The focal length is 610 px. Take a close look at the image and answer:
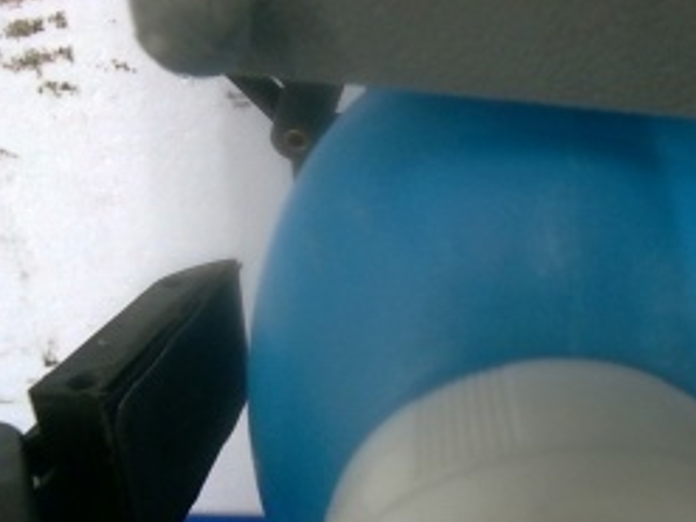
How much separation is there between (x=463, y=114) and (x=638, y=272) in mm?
27

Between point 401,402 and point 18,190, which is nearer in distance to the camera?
point 401,402

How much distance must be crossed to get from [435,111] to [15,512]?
0.189 ft

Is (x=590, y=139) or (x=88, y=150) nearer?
(x=590, y=139)

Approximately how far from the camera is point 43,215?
26.2 centimetres

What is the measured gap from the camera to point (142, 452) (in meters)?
0.073

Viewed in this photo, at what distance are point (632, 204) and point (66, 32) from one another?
0.230 metres

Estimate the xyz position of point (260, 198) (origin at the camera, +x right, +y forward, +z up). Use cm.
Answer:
(-3.3, 24.6, 2.4)

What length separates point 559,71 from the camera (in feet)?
0.195

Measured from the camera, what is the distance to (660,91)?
0.063 metres

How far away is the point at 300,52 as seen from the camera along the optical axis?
66mm

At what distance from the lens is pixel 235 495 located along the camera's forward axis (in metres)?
0.291

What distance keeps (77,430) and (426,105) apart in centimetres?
5.3

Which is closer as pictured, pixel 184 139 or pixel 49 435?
pixel 49 435

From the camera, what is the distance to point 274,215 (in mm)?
247

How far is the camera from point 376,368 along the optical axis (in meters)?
0.068

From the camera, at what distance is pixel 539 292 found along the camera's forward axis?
2.58 inches

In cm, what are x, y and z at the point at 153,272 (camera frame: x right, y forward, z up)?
(-7.9, 26.3, -0.5)

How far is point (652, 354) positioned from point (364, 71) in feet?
0.145

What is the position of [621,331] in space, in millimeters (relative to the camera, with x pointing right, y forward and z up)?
(30, 64, -8)

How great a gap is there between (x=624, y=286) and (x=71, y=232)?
243 mm
